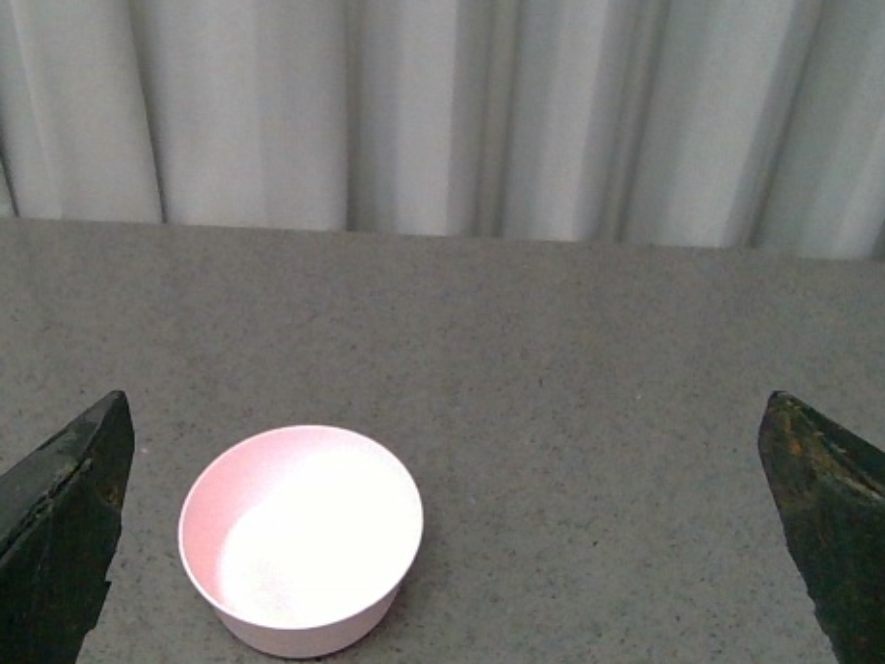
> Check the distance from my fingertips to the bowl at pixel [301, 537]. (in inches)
It measures 14.2 in.
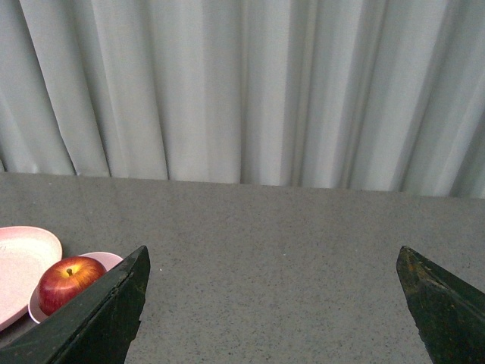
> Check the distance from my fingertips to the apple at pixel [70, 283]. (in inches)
It measures 13.6 in.
